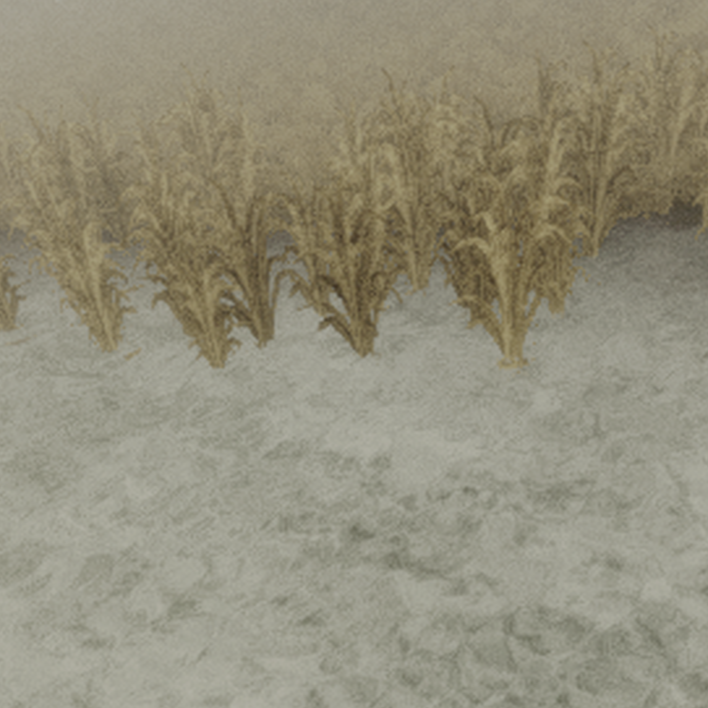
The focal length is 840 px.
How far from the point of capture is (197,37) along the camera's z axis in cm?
2307

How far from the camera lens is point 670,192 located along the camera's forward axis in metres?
10.6

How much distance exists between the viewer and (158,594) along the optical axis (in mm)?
6164

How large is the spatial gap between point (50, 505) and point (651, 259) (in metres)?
6.89

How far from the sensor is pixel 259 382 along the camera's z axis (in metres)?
8.62

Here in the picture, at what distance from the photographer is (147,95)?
18.8 metres

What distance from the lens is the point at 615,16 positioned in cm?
1703

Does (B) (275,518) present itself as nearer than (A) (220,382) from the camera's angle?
Yes

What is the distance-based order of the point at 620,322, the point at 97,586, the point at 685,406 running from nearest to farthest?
1. the point at 97,586
2. the point at 685,406
3. the point at 620,322

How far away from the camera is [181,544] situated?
662 cm

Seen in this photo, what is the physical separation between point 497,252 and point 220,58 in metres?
15.2

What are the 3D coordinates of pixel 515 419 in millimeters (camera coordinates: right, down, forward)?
(1428, 619, 7495)

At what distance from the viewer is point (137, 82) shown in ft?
66.0

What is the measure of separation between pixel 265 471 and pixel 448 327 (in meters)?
2.79

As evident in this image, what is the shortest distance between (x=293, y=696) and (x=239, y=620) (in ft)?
2.72

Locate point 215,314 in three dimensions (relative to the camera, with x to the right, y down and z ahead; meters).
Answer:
(-1.40, -0.35, 8.47)

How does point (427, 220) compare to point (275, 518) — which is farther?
point (427, 220)

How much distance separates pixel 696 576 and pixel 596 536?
2.38 ft

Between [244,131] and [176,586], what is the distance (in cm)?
693

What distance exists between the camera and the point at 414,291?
9752 millimetres

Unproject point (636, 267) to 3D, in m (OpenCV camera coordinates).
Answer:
(3.08, -0.87, 9.59)

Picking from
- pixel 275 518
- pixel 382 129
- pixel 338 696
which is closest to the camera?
pixel 338 696

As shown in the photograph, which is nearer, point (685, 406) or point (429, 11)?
point (685, 406)
